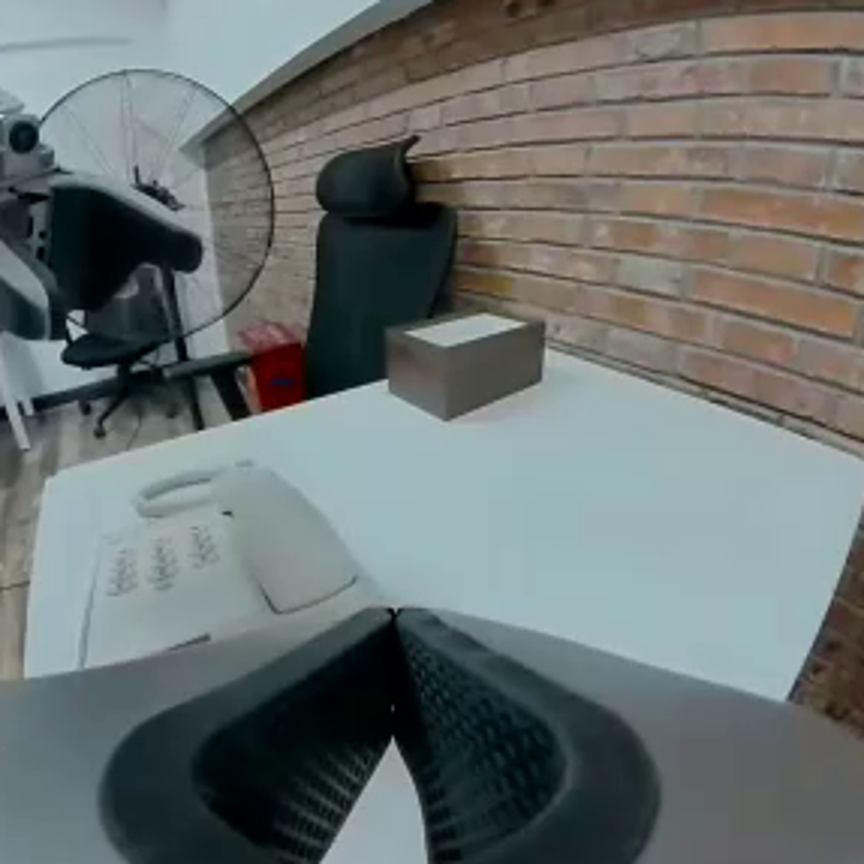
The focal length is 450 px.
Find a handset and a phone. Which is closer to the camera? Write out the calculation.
Handset: at (293, 555), depth: about 24.9 cm
Phone: at (221, 549), depth: about 30.2 cm
Comparison: 24.9 < 30.2
Closer to the camera: handset
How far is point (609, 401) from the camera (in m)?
0.615
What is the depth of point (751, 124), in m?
0.463
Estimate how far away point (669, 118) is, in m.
0.550
